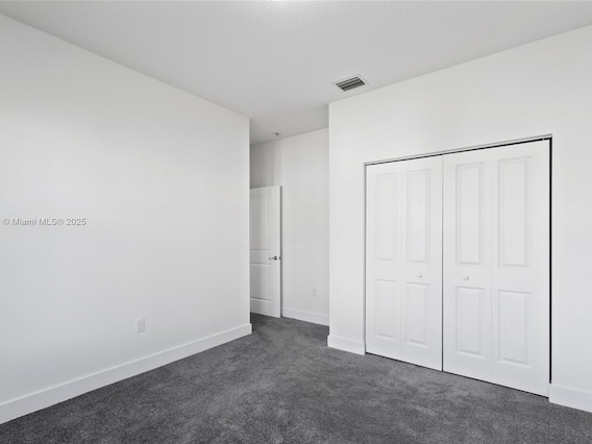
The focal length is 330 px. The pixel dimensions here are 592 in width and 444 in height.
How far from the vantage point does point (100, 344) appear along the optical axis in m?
2.71

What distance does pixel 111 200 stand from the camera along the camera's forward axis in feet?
9.25

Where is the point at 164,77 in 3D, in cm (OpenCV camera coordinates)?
(-131, -143, 317)

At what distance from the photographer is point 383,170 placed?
346 centimetres

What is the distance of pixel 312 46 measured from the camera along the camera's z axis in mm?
2662

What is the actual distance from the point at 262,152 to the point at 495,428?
4547mm

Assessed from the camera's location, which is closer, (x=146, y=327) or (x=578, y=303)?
(x=578, y=303)

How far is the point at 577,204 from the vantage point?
2.45 metres

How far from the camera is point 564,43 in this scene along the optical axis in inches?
100

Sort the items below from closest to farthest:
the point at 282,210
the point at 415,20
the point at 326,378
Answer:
the point at 415,20 → the point at 326,378 → the point at 282,210

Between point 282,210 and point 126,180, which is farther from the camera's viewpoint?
point 282,210

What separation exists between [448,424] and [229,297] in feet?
8.41

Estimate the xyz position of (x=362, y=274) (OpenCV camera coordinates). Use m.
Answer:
(0.71, 0.57, 3.54)

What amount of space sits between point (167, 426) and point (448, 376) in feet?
7.76

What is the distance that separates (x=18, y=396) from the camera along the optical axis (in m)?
2.23

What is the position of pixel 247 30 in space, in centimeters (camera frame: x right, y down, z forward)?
(-37, -144, 244)

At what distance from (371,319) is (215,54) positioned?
2.99 m

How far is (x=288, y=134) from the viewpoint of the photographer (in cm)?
504

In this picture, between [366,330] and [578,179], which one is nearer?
[578,179]

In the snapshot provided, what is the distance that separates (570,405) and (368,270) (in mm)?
1836

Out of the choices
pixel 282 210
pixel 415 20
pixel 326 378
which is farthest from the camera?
pixel 282 210

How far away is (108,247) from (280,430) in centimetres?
203

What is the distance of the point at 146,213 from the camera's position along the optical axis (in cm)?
310
